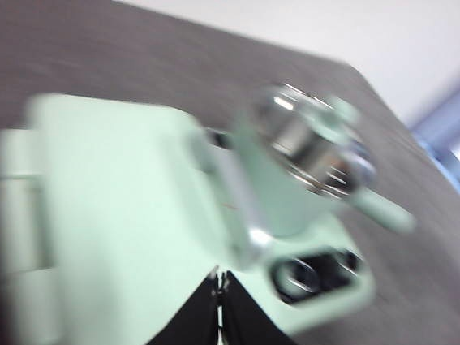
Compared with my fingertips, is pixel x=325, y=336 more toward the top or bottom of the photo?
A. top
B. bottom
B. bottom
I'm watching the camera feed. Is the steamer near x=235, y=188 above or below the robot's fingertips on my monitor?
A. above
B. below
A. above
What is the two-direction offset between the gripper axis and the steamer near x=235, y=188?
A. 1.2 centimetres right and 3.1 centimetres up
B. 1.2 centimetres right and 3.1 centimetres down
B. 1.2 centimetres right and 3.1 centimetres down
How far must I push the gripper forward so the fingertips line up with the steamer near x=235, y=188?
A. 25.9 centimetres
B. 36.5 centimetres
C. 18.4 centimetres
C. 18.4 centimetres
